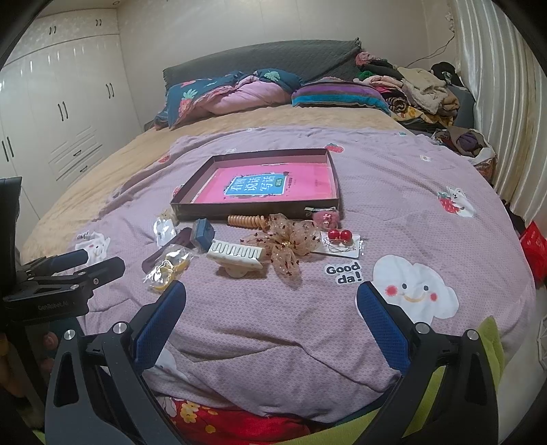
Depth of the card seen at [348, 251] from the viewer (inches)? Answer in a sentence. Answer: From the viewpoint of this photo, the card seen at [348, 251] is 10.6in away.
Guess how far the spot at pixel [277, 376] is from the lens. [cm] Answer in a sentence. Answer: The spot at pixel [277, 376] has a depth from the camera of 18.9cm.
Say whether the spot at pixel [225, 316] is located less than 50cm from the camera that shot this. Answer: Yes
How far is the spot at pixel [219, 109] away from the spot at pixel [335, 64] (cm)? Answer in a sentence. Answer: A string stretched from the spot at pixel [219, 109] to the spot at pixel [335, 64] would measure 128.5cm.
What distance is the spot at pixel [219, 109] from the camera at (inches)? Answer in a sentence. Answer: From where the picture was taken, the spot at pixel [219, 109] is about 49.2in away.
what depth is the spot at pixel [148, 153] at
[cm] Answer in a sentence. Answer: The z-distance from the camera to the spot at pixel [148, 153] is 88.3cm.
